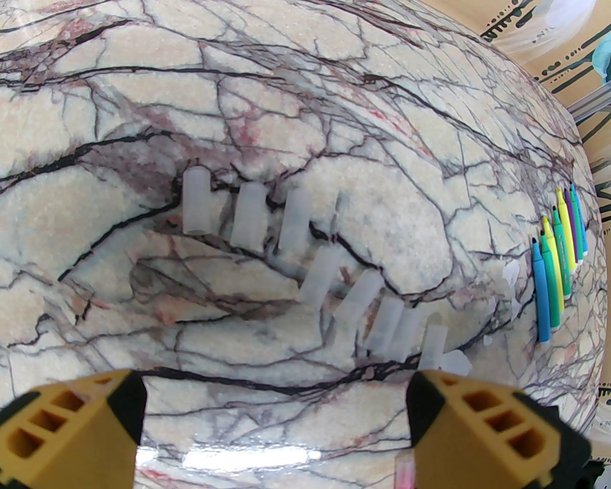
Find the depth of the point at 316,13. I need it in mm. 244mm
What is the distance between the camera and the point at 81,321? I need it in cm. 14.8cm
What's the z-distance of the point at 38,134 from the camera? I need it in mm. 159mm
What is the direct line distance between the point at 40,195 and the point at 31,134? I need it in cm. 4.9cm
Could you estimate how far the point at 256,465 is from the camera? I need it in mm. 155mm
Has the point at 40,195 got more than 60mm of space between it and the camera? yes
